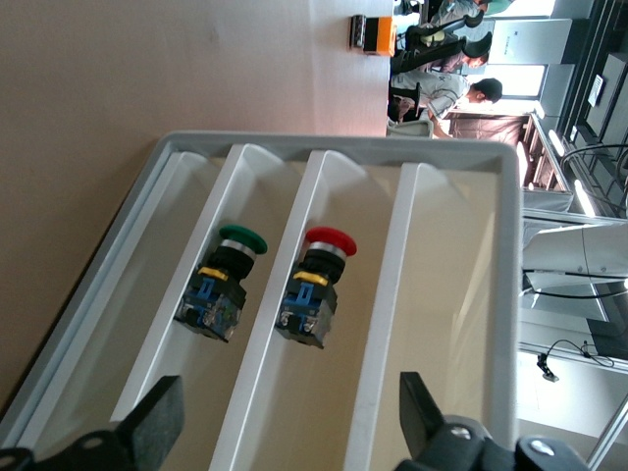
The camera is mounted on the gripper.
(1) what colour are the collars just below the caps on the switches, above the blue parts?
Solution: yellow
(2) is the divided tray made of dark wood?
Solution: no, it's pale plastic
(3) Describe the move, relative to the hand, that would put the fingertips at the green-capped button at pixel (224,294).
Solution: Left: 2.0 inches, up: 0.7 inches and forward: 3.4 inches
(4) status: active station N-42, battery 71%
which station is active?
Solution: station N-42
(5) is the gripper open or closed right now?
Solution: it's open, with its two fingers spread apart.
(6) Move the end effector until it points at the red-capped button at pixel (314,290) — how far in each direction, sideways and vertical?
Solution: Right: 0.3 inches and up: 0.9 inches
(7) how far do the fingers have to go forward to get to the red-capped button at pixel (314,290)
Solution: About 3.2 inches
